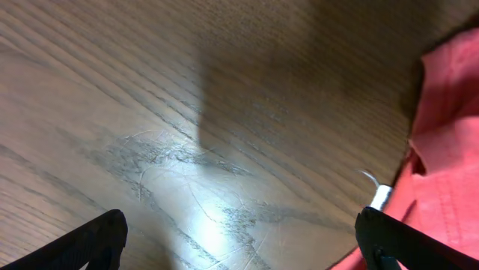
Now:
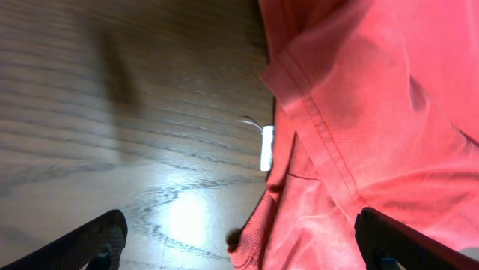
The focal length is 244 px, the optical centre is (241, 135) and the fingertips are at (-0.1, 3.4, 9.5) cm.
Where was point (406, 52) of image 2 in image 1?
out of view
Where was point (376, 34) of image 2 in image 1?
out of view
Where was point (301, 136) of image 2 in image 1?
[420, 208]
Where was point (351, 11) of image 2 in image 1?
out of view
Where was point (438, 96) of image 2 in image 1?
out of view
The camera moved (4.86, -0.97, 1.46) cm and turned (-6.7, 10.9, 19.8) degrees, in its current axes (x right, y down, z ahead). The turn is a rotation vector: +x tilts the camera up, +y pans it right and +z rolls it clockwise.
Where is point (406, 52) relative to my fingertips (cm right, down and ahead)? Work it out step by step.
Same point in image 1: out of view, so can't triangulate
Depth by eye ~ 16.1 cm
Right of the camera ~ 11.1 cm
Down from the camera ~ -5.6 cm
From the fingertips = (right, down, depth) - fingertips = (11.1, -5.6, 16.1) - (-0.1, 3.4, 9.5) = (11.2, -9.0, 6.6) cm
Between the fingers? no
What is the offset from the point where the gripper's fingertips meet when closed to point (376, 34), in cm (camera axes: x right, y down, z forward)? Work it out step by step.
Same point in image 1: out of view, so can't triangulate
Depth by eye ~ 14.5 cm
Right of the camera = (x - centre x) * depth / focal length = (376 - 241) * 14.5 / 244 = 8.0 cm
Down from the camera = (y - centre y) * depth / focal length = (34 - 135) * 14.5 / 244 = -6.0 cm
From the fingertips = (right, down, depth) - fingertips = (8.0, -6.0, 14.5) - (-0.1, 3.4, 9.5) = (8.1, -9.4, 5.0) cm
Between the fingers? no
